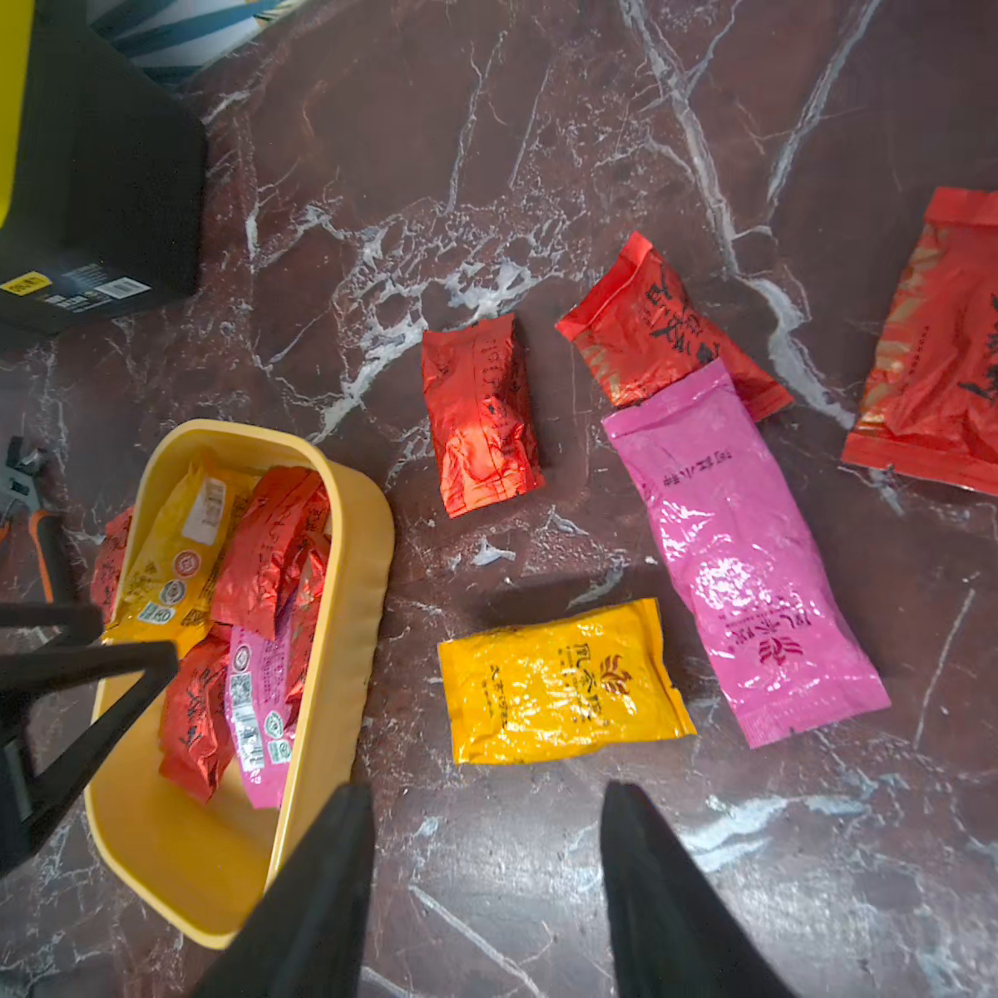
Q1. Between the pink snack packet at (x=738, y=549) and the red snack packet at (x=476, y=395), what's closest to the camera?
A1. The pink snack packet.

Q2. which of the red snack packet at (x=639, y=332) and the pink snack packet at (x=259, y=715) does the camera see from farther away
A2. The pink snack packet.

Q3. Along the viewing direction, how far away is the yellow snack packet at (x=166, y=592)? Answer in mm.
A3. 325 millimeters.

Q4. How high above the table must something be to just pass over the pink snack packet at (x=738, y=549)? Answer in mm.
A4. 41 millimeters.

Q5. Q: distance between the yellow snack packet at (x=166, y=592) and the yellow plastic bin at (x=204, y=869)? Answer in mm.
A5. 150 millimeters.

